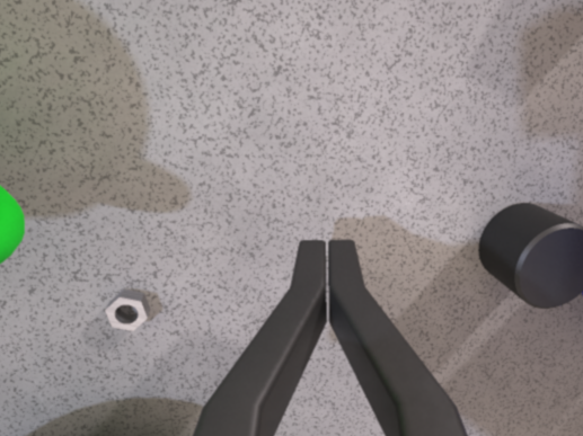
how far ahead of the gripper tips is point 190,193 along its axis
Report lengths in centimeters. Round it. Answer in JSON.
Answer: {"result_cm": 2}
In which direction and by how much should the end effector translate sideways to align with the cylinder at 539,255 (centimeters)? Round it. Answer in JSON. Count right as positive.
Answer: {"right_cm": 8}
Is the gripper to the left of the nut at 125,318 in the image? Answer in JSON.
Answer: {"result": false}
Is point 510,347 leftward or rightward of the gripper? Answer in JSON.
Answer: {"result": "right"}
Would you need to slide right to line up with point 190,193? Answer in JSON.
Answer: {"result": false}
